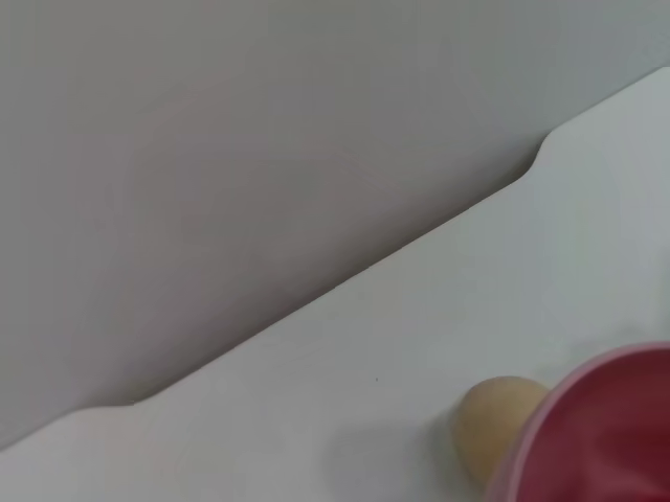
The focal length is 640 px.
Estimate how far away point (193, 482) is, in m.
0.369
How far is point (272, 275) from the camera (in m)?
0.441
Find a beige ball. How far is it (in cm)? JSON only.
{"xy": [492, 424], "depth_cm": 31.3}
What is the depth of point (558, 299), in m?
0.404
